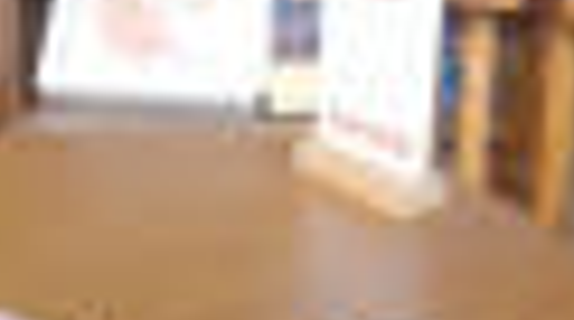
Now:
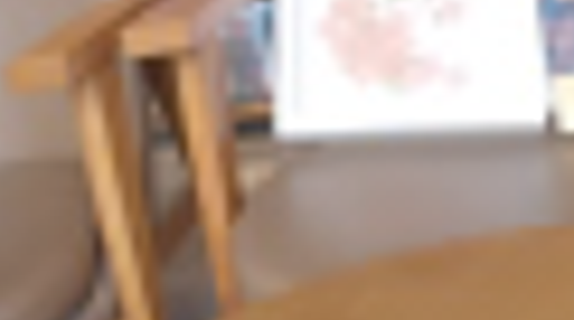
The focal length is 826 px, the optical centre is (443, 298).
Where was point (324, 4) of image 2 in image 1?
out of view
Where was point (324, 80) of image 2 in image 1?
[86, 47]
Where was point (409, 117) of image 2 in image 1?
[146, 86]
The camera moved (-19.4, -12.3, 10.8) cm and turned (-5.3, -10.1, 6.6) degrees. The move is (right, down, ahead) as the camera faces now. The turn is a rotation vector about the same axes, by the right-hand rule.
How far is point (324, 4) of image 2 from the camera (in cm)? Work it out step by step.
Match in image 1: out of view, so can't triangulate
Depth ≈ 87.3 cm
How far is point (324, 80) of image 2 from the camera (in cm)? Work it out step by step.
Match in image 1: (86, 47)
Lens distortion: too large to triangulate
Depth ≈ 87.0 cm
